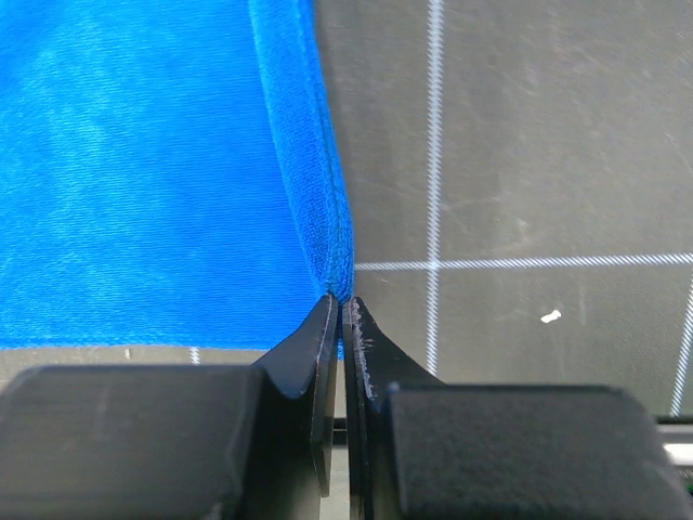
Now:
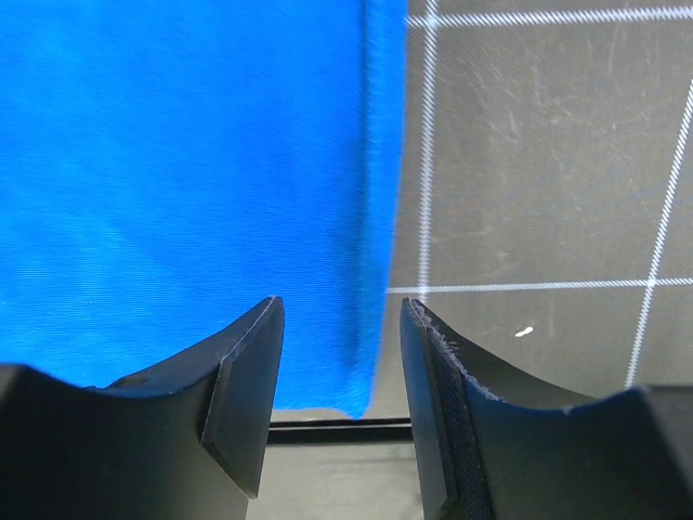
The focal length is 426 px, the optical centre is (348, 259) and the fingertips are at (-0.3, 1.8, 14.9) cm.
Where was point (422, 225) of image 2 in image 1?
[431, 190]
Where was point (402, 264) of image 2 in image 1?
[410, 235]
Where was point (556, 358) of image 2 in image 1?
[590, 348]
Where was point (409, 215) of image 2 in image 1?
[417, 178]
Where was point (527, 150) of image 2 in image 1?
[548, 103]
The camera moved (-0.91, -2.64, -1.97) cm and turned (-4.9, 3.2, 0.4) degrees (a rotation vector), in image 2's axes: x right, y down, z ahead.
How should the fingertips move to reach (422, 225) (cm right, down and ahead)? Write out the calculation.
In image 1: (431, 190)
Lens distortion: small
Corrected for the turn = (431, 190) rotated by (4.9, -3.2, -0.4) degrees = (407, 152)
Parallax in y = 152 - 225 = -73 px
Pixels from centre = 152 - 259 = -107 px
Depth = (focal length × move down - pixels from centre × move ahead) / parallax = (426 × (-2.64) - (-107) × (-1.97)) / (-73) = (-1124.64 - 210.79) / (-73) = -1335.43 / (-73) = 18.3 cm
Right of the camera = (x - centre x) × depth / focal length = (422 - 348) × 18.3 / 426 = 3.2 cm
Down from the camera = (y - centre y) × depth / focal length = (225 - 259) × 18.3 / 426 = -1.5 cm
Offset = (right, down, depth) - fingertips = (3.2, -1.5, 18.3) - (-0.3, 1.8, 14.9) = (3.5, -3.3, 3.4) cm
Between the fingers? no
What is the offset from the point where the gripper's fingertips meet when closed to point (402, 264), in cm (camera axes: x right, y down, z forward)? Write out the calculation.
In image 1: (410, 235)
Lens distortion: small
Corrected for the turn = (410, 235) rotated by (4.9, -3.2, -0.4) degrees = (386, 198)
Parallax in y = 198 - 264 = -66 px
Pixels from centre = 198 - 259 = -61 px
Depth = (focal length × move down - pixels from centre × move ahead) / parallax = (426 × (-2.64) - (-61) × (-1.97)) / (-66) = (-1124.64 - 120.17) / (-66) = -1244.81 / (-66) = 18.9 cm
Right of the camera = (x - centre x) × depth / focal length = (402 - 348) × 18.9 / 426 = 2.4 cm
Down from the camera = (y - centre y) × depth / focal length = (264 - 259) × 18.9 / 426 = 0.2 cm
Offset = (right, down, depth) - fingertips = (2.4, 0.2, 18.9) - (-0.3, 1.8, 14.9) = (2.7, -1.6, 4.0) cm
Between the fingers? no
